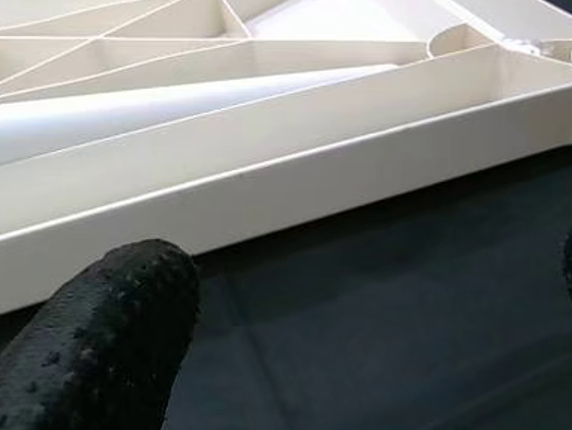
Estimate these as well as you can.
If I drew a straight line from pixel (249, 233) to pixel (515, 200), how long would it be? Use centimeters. roughly 10.7 centimeters
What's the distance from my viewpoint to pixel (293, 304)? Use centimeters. It's roughly 21.3 centimeters from the lens.
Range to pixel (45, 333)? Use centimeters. Estimated at 7.0 centimeters.
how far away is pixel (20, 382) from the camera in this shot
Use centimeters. Around 6.4 centimeters.
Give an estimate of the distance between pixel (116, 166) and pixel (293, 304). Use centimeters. 8.8 centimeters or so.
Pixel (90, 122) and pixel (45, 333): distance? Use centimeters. That's roughly 20.3 centimeters.
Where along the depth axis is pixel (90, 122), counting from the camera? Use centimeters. Maybe 25.9 centimeters.
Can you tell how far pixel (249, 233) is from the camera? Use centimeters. Estimated at 23.8 centimeters.
